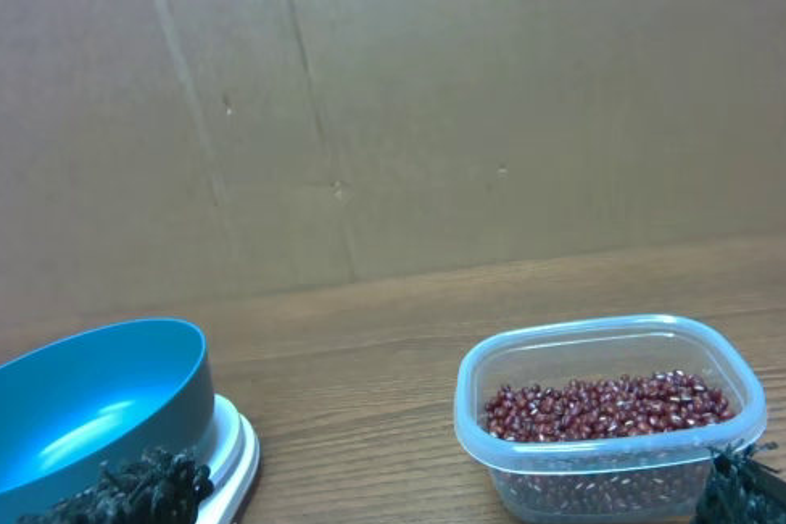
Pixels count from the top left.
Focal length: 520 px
| distance, fingertips to the beans near (611, 408) | 9.0 inches |
| the tub near (611, 482) fingertip range | 7.6 inches |
| axial distance tip to the scale near (232, 452) | 7.6 inches |
| sideways offset of the bowl near (73, 421) from fingertips | Left by 10.7 inches |
